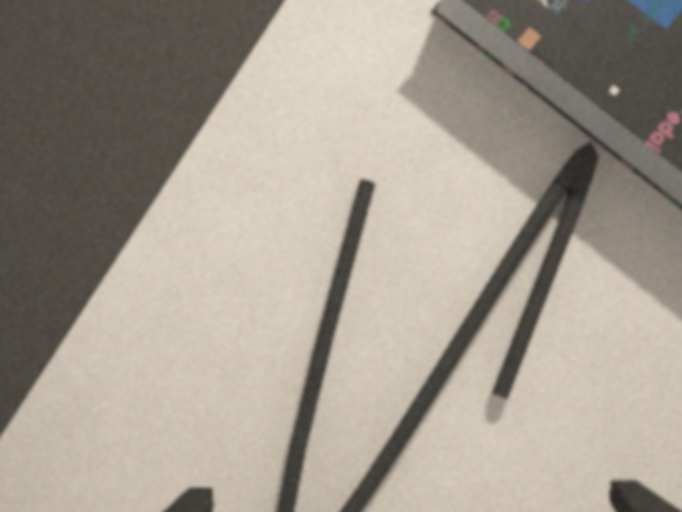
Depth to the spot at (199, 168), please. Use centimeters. Roughly 27.4 centimeters.
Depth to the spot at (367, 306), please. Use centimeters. Roughly 26.6 centimeters.
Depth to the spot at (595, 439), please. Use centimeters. Roughly 25.9 centimeters.
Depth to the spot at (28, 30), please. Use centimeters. Roughly 28.3 centimeters.
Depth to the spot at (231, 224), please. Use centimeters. Roughly 27.1 centimeters.
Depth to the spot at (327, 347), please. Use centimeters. Roughly 25.8 centimeters.
